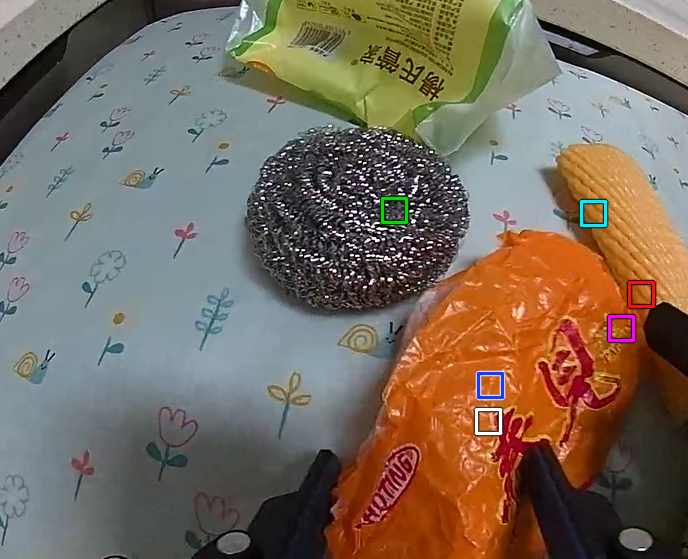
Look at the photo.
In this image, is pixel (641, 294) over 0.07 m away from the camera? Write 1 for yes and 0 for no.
1

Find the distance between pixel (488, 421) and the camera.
I'd estimate 0.096 m.

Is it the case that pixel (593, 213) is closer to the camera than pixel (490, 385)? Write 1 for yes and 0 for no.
0

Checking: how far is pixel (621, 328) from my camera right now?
Roughly 0.124 m.

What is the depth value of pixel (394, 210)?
0.138 m.

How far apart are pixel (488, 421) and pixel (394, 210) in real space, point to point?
That's roughly 0.072 m.

